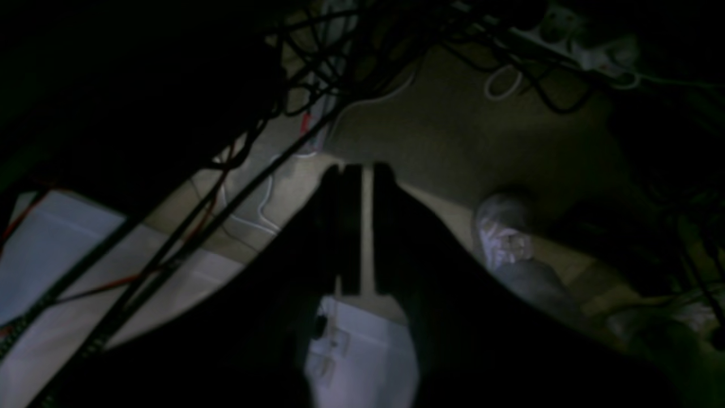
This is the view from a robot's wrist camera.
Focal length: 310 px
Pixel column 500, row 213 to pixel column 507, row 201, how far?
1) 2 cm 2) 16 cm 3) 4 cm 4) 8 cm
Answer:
3
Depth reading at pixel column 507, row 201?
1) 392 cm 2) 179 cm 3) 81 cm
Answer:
3
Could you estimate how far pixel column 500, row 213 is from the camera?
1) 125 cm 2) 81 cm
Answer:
2
